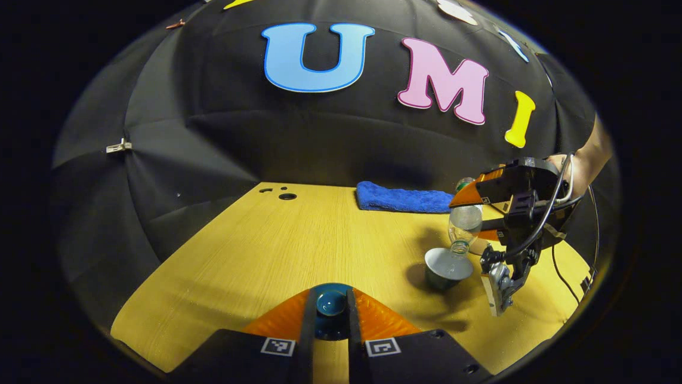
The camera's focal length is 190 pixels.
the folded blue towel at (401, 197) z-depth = 58 centimeters
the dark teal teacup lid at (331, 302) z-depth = 11 centimeters
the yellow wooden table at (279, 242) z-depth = 32 centimeters
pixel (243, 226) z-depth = 36 centimeters
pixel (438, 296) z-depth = 21 centimeters
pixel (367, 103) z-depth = 50 centimeters
